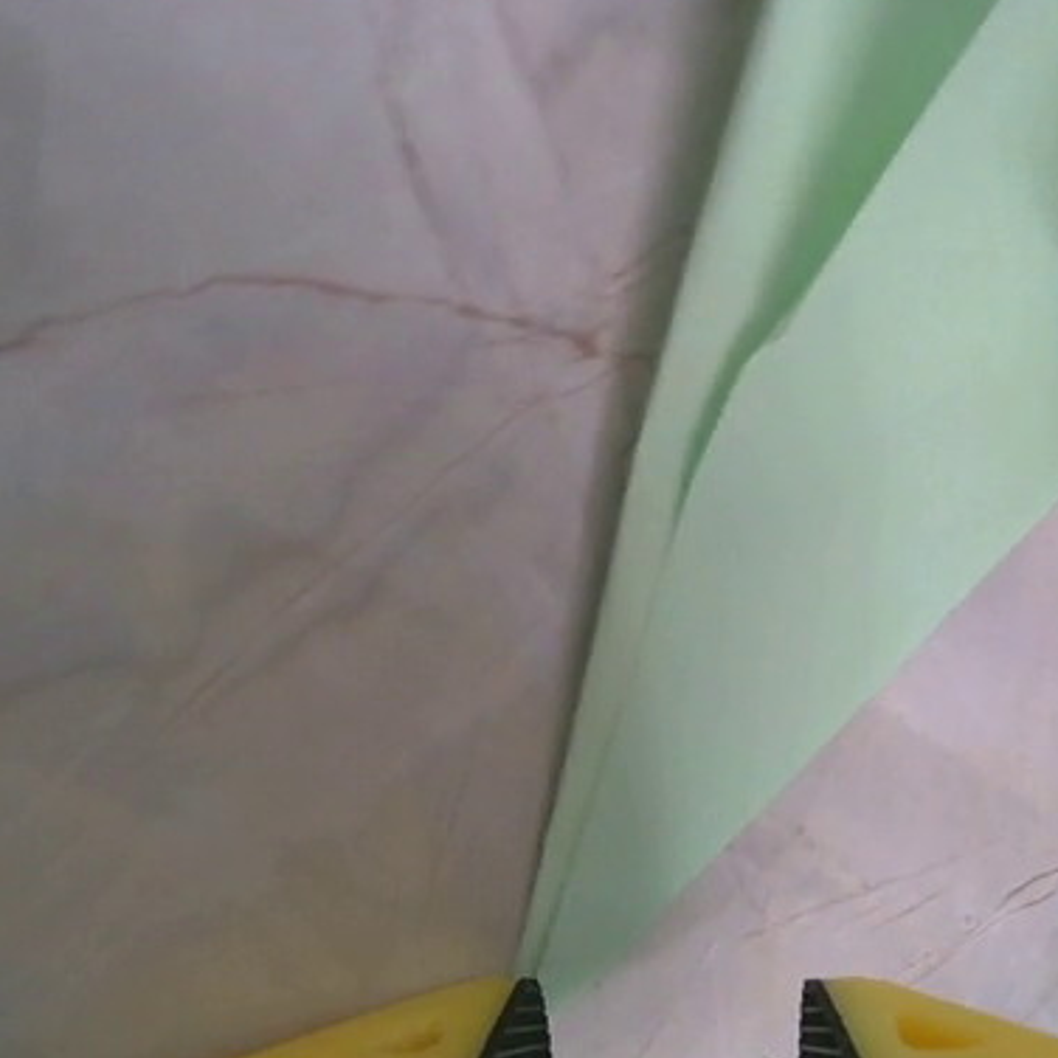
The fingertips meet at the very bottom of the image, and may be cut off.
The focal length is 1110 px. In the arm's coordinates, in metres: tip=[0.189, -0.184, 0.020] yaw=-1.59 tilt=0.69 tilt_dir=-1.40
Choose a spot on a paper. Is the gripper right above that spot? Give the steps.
Paper: pixel (901, 364)
Where the gripper would land: (609, 986)
Error right in the image ≈ 0.033 m
Error up in the image ≈ 0.053 m
Image right, in the arm's axes = (cos(yaw), sin(yaw)) = (cos(-1.59), sin(-1.59)) = (-0.019, -1.000)
Image up, in the arm's axes = (-sin(yaw), cos(yaw)) = (1.000, -0.019)
Move = error right * image right + error up * image up = 0.033 * (-0.019, -1.000) + 0.053 * (1.000, -0.019) = (0.052, -0.034) m
New position = tip + move = (0.189, -0.184) + (0.052, -0.034) = (0.241, -0.218) m
Distance to move = sqrt(0.052^2 + (-0.034)^2) = 0.062 m
Lined up (within 0.02 m)? 0.062 >= 0.02, so no
